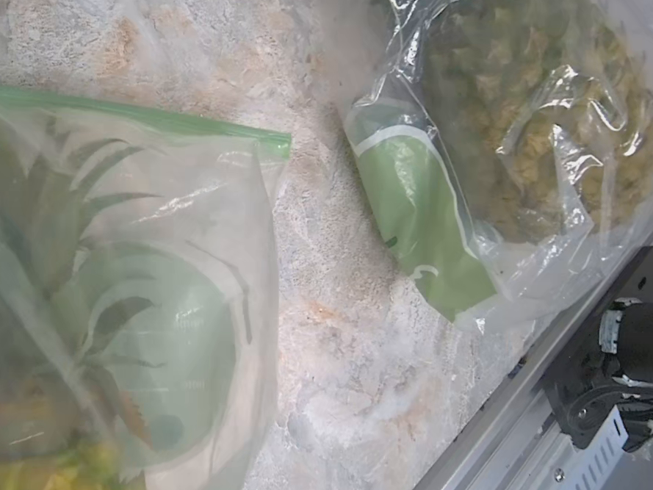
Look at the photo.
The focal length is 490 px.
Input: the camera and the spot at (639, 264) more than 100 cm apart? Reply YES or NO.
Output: NO
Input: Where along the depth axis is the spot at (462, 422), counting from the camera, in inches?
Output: 14.8 in
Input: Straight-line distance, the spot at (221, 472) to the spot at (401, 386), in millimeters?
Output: 139 mm
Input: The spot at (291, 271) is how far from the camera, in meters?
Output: 0.289 m
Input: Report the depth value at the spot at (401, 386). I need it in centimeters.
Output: 34.0 cm
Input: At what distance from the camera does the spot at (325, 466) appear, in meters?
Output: 0.299 m
